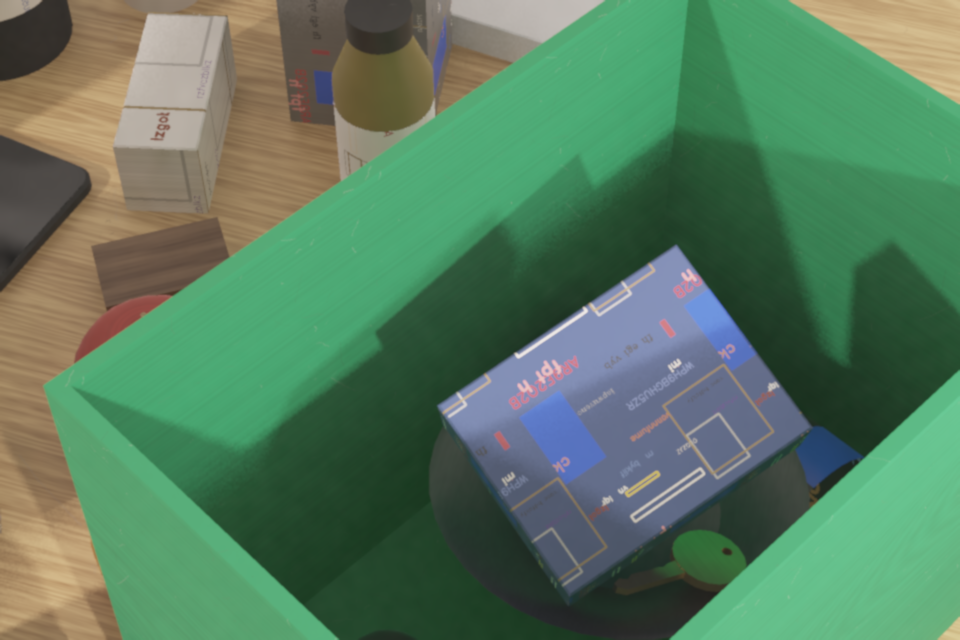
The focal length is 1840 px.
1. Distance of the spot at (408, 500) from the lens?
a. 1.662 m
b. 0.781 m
b
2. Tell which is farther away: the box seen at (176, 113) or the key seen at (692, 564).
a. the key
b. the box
b
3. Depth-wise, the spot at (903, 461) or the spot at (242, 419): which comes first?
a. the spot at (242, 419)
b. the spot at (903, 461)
b
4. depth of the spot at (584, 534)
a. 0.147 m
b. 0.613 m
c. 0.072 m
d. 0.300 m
b
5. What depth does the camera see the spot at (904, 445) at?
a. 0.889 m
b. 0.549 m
b
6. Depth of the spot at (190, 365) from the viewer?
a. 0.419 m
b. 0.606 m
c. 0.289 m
b
